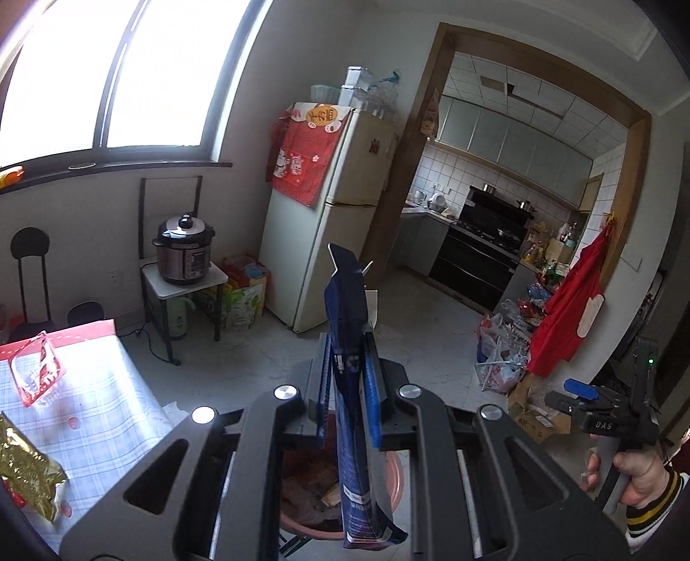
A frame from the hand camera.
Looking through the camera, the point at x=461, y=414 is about 7 centimetres away.
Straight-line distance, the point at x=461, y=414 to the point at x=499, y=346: 208 centimetres.
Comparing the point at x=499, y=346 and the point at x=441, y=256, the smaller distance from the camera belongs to the point at x=499, y=346.
